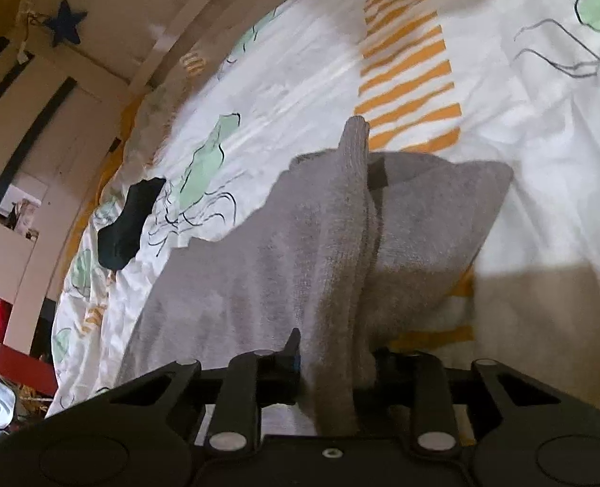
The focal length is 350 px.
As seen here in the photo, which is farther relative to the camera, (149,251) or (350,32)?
(149,251)

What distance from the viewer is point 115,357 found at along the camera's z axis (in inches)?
21.03

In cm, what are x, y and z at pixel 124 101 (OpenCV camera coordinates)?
(-83.7, -66.7, 142.9)

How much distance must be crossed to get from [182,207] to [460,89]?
47.2cm

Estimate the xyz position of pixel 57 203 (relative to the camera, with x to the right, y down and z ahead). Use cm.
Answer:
(-97.3, -16.8, 116.5)

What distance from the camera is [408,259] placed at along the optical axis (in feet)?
0.426

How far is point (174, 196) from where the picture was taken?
68.8 cm

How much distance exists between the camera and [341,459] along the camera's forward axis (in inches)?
2.04

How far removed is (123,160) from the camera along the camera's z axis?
1264mm

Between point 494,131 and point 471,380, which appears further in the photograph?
point 494,131

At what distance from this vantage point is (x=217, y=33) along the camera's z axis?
1.129 metres

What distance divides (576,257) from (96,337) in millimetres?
850

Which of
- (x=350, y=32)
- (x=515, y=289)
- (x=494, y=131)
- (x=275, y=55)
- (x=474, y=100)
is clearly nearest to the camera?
(x=515, y=289)

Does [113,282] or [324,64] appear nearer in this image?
[324,64]

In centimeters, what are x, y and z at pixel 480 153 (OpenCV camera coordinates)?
(10.0, -5.2, 17.7)

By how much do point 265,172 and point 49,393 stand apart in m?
1.218

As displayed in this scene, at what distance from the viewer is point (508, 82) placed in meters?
0.178

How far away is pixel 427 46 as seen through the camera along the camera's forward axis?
0.856ft

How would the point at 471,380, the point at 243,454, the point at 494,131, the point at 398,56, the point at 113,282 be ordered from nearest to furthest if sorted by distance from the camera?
the point at 243,454
the point at 471,380
the point at 494,131
the point at 398,56
the point at 113,282

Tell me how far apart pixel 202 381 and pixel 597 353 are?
0.127m

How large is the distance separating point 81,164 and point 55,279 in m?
0.487

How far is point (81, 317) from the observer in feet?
2.643
